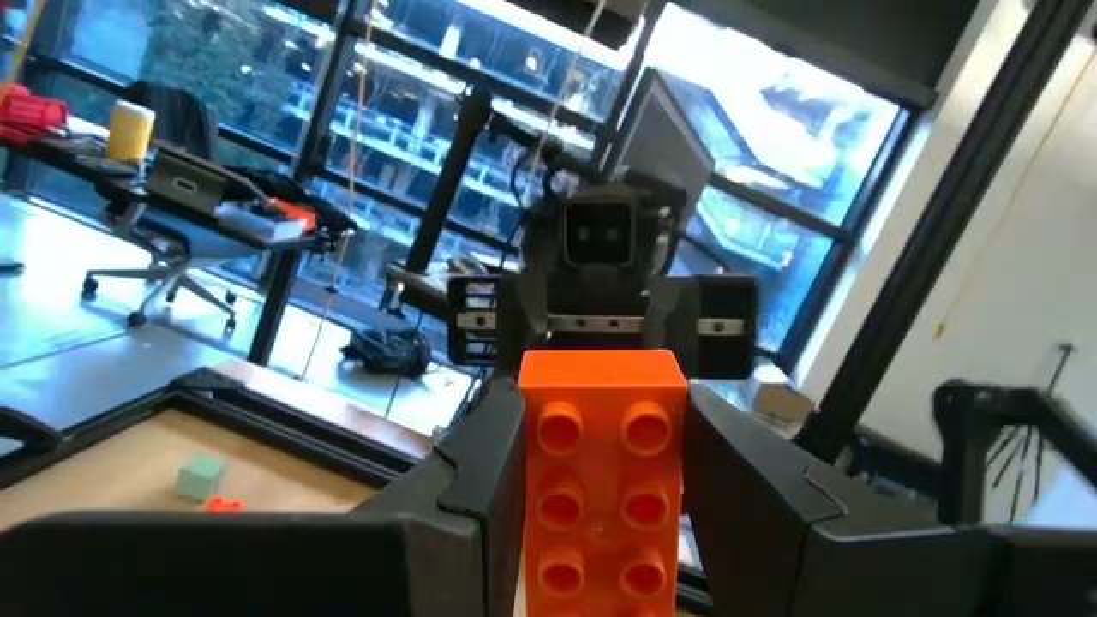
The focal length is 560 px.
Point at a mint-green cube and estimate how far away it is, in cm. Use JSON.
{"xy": [203, 472], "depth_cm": 54.8}
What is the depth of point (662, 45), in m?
3.41
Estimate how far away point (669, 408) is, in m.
0.10
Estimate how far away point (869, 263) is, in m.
3.24
